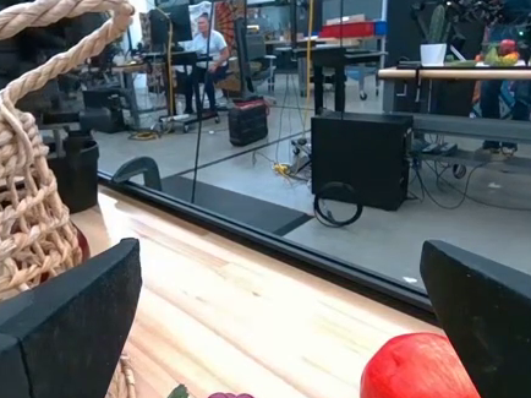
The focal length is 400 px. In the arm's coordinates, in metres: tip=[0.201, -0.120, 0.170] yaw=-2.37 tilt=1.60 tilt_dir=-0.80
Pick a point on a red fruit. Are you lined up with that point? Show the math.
Red fruit: at (419, 374)
Spot straight below the gripper: below the image
Gap right in the image ≈ 0.075 m
Gap up in the image ≈ 0.077 m
Image right, in the arm's axes = (cos(yaw), sin(yaw)) = (cos(-2.37), sin(-2.37)) = (-0.717, -0.697)
Image up, in the arm's axes = (-sin(yaw), cos(yaw)) = (0.697, -0.717)
Move = gap right * image right + gap up * image up = 0.075 * (-0.717, -0.697) + 0.077 * (0.697, -0.717) = (0.000, -0.107) m
New position = tip + move = (0.201, -0.120) + (0.000, -0.107) = (0.201, -0.227) m
Distance to move = sqrt(0.000^2 + (-0.107)^2) = 0.107 m
Lined up (within 0.02 m)? 0.107 >= 0.02, so no
